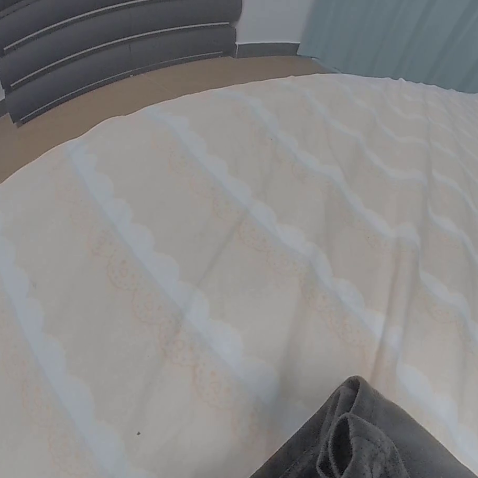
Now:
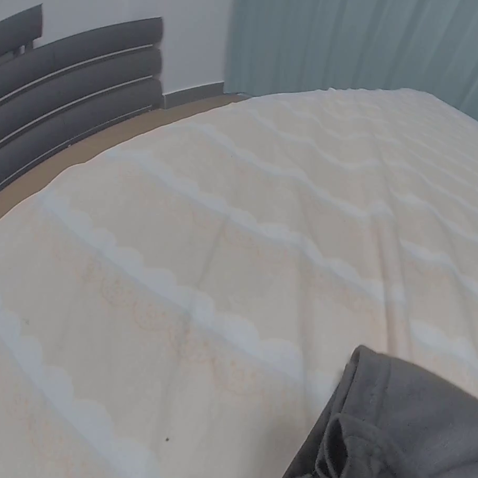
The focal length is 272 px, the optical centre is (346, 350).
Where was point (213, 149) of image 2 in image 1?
[254, 128]
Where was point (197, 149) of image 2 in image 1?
[238, 124]
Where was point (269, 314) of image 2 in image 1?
[259, 329]
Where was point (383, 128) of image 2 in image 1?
[443, 136]
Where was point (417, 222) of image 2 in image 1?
[444, 253]
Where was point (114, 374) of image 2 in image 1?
[103, 359]
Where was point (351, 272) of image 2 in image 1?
[356, 299]
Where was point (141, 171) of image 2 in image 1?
[175, 140]
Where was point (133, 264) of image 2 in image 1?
[142, 246]
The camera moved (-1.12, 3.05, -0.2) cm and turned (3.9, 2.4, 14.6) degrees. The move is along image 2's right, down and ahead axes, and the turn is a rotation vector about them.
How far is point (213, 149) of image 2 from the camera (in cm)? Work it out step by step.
In image 1: (254, 128)
Lens distortion: too large to triangulate
Estimated depth ≈ 19.7 cm
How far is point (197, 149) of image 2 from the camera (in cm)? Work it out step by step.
In image 1: (238, 124)
Lens distortion: too large to triangulate
Estimated depth ≈ 19.1 cm
